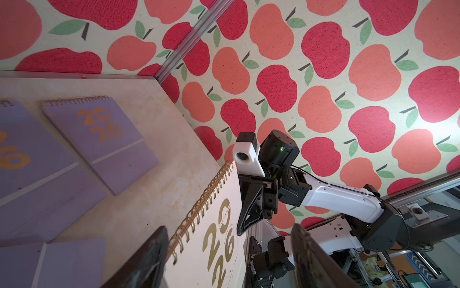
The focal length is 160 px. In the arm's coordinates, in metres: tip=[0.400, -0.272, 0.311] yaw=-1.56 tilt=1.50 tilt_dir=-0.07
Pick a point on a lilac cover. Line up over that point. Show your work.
Lilac cover: pixel (42, 166)
Spot straight below the gripper: (183, 254)
Offset right in the picture ~ -0.140 m
Offset up in the picture ~ 0.144 m
Picture right, in the arm's axes = (cos(yaw), sin(yaw)) = (cos(-1.56), sin(-1.56)) = (0.011, -1.000)
Picture up, in the arm's axes = (-sin(yaw), cos(yaw)) = (1.000, 0.011)
Move = offset right * picture right + offset up * picture up = -0.140 * (0.011, -1.000) + 0.144 * (1.000, 0.011) = (0.142, 0.142) m
New position = tip + move = (0.400, -0.272) + (0.142, 0.142) = (0.542, -0.130) m
Length of the move = sqrt(0.142**2 + 0.142**2) = 0.201 m
Lined up before moving (within 0.02 m)? 0.201 >= 0.02, so no
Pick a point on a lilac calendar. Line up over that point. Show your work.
Lilac calendar: pixel (91, 121)
Spot straight below the gripper: (183, 254)
Offset right in the picture ~ -0.153 m
Offset up in the picture ~ 0.277 m
Picture right, in the arm's axes = (cos(yaw), sin(yaw)) = (cos(-1.56), sin(-1.56)) = (0.011, -1.000)
Picture up, in the arm's axes = (-sin(yaw), cos(yaw)) = (1.000, 0.011)
Move = offset right * picture right + offset up * picture up = -0.153 * (0.011, -1.000) + 0.277 * (1.000, 0.011) = (0.275, 0.156) m
New position = tip + move = (0.400, -0.272) + (0.275, 0.156) = (0.675, -0.116) m
Length of the move = sqrt(0.275**2 + 0.156**2) = 0.316 m
Lined up before moving (within 0.02 m)? 0.316 >= 0.02, so no
